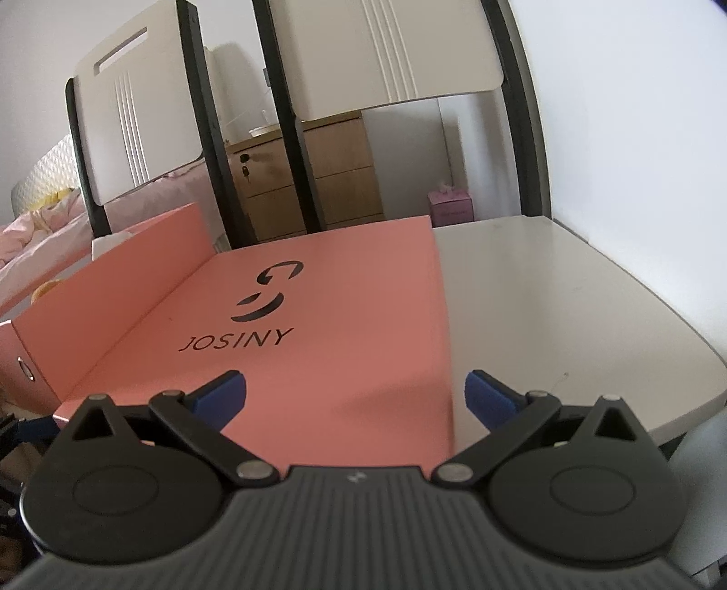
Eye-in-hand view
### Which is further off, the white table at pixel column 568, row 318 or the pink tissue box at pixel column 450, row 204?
The pink tissue box sits farther back.

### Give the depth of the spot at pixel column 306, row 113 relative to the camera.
Around 15.7 inches.

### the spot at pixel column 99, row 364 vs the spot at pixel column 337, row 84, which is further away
The spot at pixel column 337, row 84, I'd say.

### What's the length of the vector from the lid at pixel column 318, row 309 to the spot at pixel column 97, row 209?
Roughly 22.3 inches in a straight line.

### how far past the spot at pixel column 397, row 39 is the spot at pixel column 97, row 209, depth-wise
by 6.2 inches

